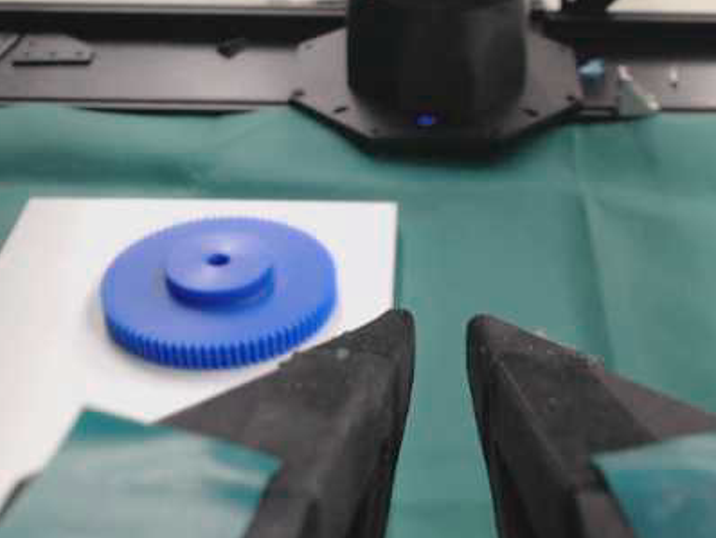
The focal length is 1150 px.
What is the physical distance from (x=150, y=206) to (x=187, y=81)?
18.7cm

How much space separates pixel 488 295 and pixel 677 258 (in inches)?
4.51

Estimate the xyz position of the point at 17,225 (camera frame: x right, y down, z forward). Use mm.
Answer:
(-197, -25, 672)

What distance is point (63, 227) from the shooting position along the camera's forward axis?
0.669 m

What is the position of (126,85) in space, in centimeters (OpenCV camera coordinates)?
(-16.8, -13.3, 84.4)

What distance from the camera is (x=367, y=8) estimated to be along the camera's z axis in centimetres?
76.3

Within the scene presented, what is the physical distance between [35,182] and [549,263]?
12.75 inches

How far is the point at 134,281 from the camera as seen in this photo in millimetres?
594

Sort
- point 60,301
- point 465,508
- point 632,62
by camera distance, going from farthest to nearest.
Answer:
point 632,62 → point 60,301 → point 465,508

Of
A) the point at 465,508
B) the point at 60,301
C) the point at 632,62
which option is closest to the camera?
the point at 465,508

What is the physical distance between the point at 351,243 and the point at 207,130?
17.5 cm

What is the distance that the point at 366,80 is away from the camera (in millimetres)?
790

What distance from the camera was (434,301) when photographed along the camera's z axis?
0.609 metres

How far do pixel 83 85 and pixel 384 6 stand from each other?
0.780ft

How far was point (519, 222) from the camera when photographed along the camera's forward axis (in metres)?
0.678

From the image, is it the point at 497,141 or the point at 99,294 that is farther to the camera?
the point at 497,141

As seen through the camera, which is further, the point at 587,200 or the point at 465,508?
the point at 587,200

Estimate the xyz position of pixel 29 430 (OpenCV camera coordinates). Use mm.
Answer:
(-147, 73, 519)

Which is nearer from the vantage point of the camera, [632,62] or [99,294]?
[99,294]

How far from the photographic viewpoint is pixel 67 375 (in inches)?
21.78

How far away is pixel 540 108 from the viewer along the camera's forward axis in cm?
77.8

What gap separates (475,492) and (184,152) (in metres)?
0.351

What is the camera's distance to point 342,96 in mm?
797
